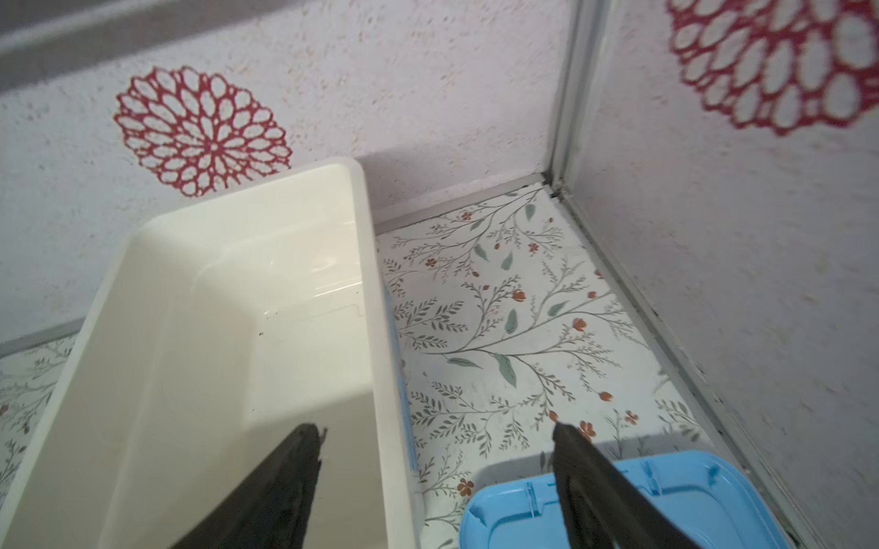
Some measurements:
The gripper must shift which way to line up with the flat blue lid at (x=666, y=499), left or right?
Confirmed: right.
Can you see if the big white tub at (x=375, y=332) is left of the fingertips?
yes
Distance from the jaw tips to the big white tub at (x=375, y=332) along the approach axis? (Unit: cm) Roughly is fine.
10 centimeters more.
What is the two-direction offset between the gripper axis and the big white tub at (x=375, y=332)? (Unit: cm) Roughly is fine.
Shift 4 centimeters left and 4 centimeters down.
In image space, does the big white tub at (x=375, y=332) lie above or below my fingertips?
The big white tub at (x=375, y=332) appears above the fingertips in the image.
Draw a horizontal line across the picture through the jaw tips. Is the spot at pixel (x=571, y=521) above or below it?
The spot at pixel (x=571, y=521) appears below the jaw tips in the picture.
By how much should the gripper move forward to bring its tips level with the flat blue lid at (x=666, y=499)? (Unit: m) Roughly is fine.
Around 0.09 meters to go.
